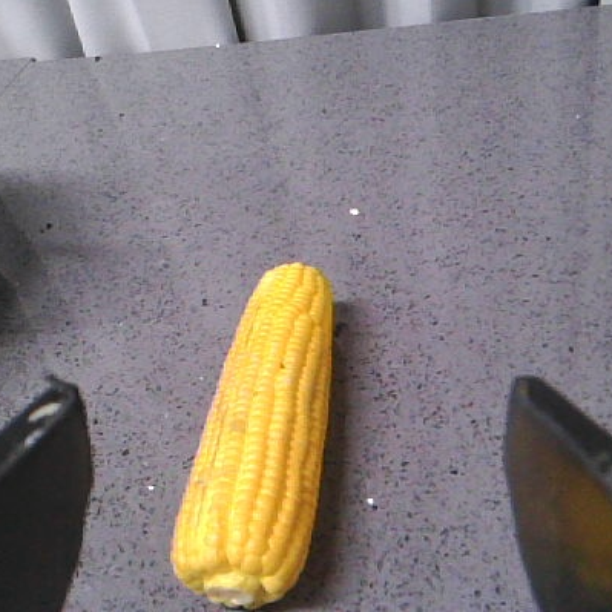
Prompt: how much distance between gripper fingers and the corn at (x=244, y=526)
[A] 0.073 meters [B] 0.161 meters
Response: [B]

